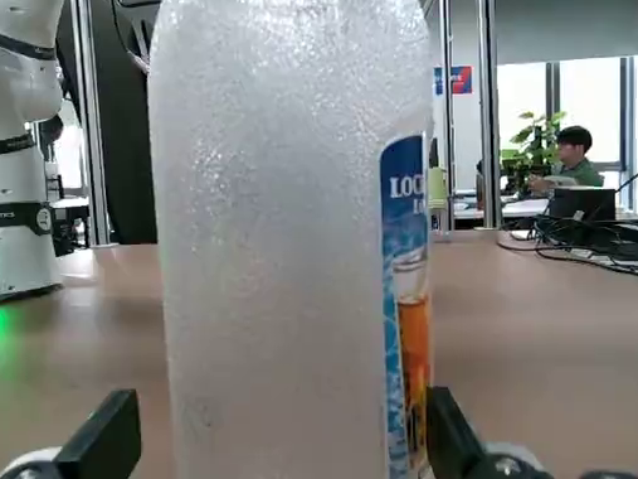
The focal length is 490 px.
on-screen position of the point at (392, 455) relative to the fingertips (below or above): below
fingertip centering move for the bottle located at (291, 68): right by 0.1 in; up by 3.8 in
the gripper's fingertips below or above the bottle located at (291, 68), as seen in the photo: below
